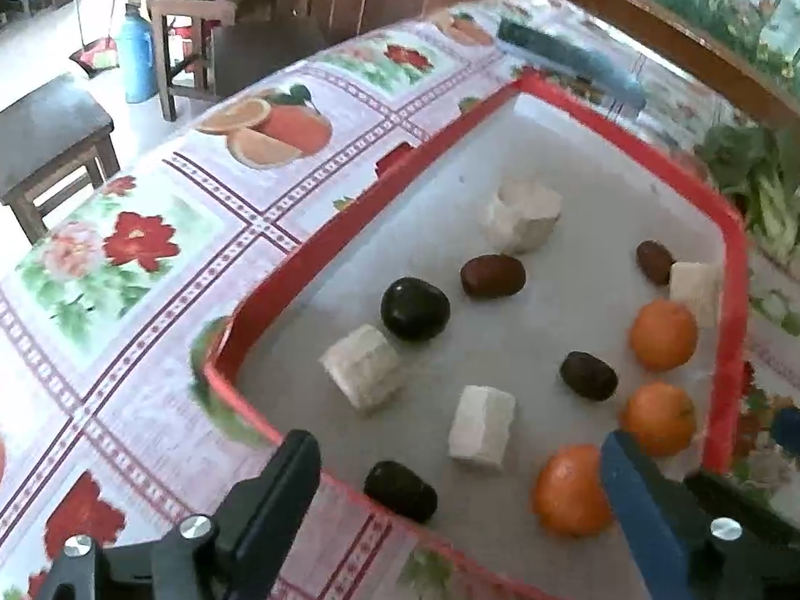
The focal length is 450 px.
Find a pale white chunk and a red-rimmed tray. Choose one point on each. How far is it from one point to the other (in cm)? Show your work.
Pale white chunk: at (484, 417), depth ≈ 15.3 cm
Red-rimmed tray: at (621, 189), depth ≈ 29.5 cm
Offset in the image plane ≈ 16.4 cm
Depth offset = 29.5 - 15.3 = 14.2 cm
Total distance = sqrt(offset in the image plane^2 + depth offset^2) = sqrt(16.4^2 + 14.2^2) = 21.7 cm
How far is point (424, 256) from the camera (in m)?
0.213
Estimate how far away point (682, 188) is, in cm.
29.5
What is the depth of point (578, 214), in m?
0.265
